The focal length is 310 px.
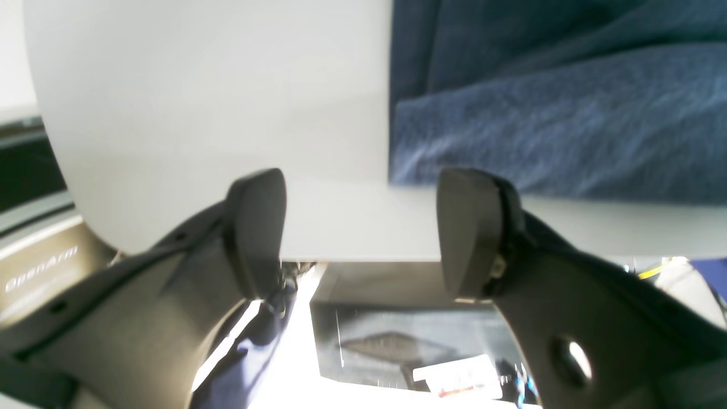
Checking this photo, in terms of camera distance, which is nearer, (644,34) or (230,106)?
(644,34)

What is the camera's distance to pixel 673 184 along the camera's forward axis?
0.531 feet

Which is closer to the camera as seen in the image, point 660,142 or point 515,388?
point 660,142

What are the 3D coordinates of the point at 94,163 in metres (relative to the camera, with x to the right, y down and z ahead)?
(-0.205, -0.033, 0.227)

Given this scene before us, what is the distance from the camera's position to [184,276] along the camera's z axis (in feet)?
0.225

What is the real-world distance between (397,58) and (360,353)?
2.015ft

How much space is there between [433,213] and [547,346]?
12.3 centimetres

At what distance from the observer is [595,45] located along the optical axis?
0.473 feet

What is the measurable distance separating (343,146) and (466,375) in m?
0.584

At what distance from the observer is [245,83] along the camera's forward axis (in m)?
0.185

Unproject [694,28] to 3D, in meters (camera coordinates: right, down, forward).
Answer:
(0.145, -0.080, 0.133)

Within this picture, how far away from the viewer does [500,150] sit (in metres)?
0.168

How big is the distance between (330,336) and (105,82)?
0.572m

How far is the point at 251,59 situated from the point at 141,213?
0.499 ft

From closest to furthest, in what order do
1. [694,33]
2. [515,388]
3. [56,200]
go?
1. [694,33]
2. [515,388]
3. [56,200]

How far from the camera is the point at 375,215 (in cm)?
20.0

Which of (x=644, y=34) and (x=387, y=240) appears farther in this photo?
(x=387, y=240)

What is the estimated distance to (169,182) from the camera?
0.728 feet

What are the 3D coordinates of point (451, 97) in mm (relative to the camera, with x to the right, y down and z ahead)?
(43, -58, 163)

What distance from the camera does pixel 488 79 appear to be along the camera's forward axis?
0.157m

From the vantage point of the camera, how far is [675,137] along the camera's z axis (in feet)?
0.500

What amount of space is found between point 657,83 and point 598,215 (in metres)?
0.072

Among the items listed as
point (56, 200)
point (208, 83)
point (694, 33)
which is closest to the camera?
point (694, 33)
